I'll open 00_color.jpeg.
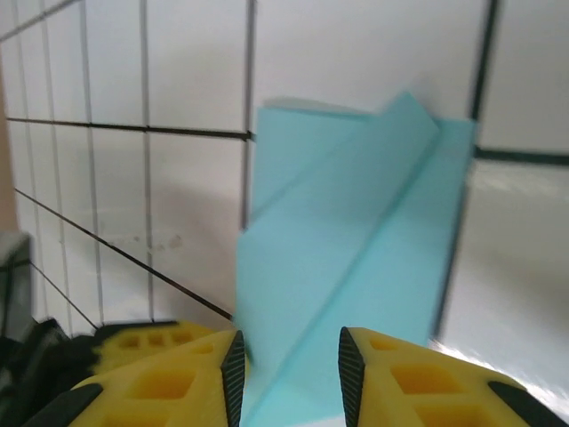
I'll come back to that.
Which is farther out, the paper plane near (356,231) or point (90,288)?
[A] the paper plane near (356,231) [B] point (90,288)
B
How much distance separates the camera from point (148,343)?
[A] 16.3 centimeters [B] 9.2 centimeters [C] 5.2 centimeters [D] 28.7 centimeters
A
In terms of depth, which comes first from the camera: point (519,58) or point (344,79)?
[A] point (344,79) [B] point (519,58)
B
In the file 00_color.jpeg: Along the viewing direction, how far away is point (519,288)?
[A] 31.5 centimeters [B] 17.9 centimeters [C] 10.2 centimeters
C
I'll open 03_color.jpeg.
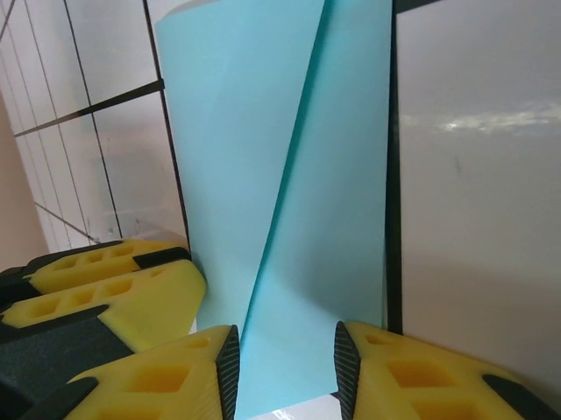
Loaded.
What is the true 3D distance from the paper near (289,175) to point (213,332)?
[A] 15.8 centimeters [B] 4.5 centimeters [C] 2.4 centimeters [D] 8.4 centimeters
B
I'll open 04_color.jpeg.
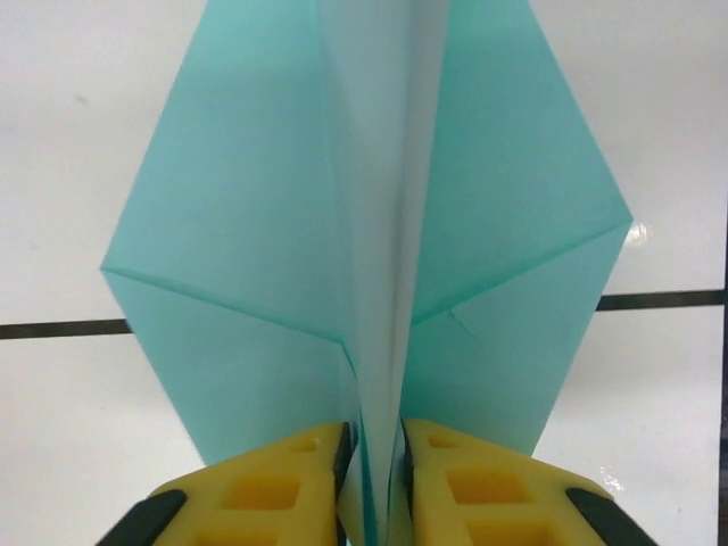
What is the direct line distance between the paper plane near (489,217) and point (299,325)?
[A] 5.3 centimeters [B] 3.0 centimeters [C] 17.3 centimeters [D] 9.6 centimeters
A
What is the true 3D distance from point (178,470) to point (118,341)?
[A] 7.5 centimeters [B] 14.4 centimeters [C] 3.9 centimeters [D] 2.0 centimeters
C
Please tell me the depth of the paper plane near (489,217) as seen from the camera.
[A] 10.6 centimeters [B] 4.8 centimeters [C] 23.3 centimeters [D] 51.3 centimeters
A
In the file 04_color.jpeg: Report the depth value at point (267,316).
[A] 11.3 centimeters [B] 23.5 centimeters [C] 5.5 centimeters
A
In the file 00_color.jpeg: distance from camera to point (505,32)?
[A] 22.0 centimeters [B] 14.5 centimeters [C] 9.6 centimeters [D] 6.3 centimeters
C
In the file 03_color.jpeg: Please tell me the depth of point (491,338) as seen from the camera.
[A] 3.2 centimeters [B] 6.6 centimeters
B
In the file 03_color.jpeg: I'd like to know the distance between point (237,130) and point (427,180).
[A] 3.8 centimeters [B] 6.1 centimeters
B
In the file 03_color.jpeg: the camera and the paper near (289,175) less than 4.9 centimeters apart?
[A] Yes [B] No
B
